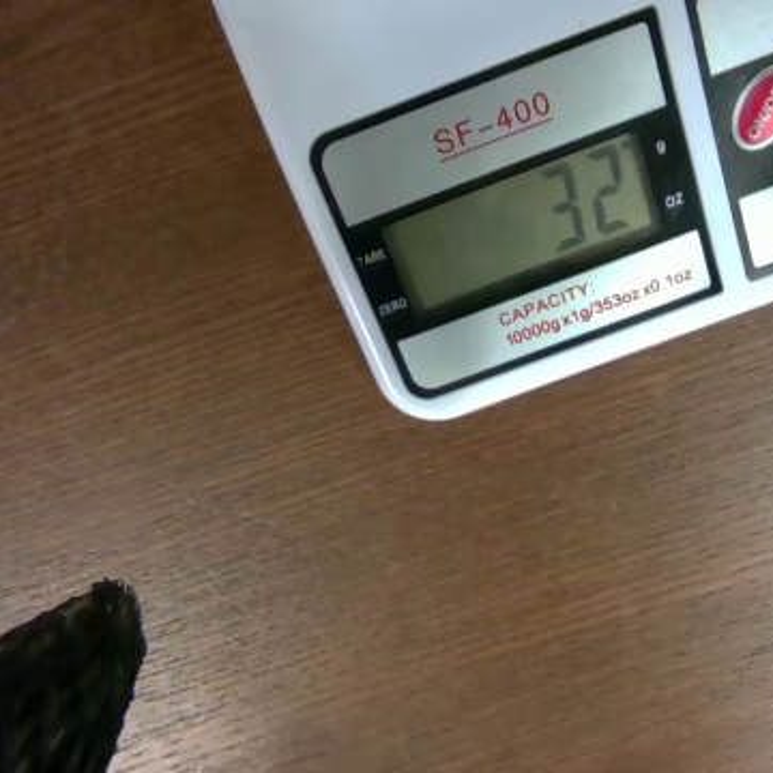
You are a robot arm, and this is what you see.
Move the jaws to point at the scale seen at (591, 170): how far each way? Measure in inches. right: 0.9 inches and up: 2.0 inches
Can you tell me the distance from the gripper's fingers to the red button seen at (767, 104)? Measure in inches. 4.4 inches
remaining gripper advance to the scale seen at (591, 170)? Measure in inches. 2.8 inches
